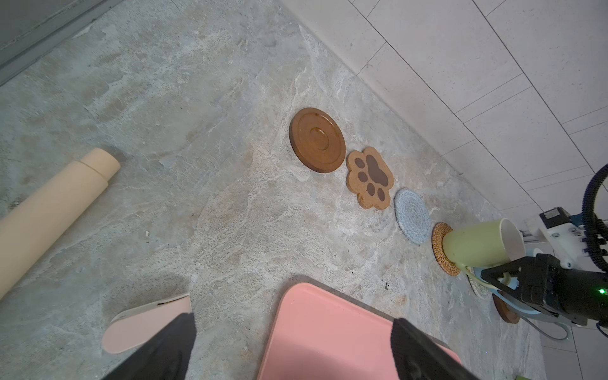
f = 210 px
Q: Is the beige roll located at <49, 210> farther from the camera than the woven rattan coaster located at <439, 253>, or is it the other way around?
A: the woven rattan coaster
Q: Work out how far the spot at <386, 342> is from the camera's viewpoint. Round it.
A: ~32 cm
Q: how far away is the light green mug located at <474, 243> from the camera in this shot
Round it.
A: ~41 cm
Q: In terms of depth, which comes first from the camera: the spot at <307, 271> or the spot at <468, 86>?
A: the spot at <307, 271>
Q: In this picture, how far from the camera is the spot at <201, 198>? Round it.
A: ~25 cm
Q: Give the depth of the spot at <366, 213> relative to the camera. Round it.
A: ~38 cm
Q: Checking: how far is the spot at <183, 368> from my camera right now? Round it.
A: ~8 cm
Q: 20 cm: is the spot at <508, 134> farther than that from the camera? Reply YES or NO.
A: YES
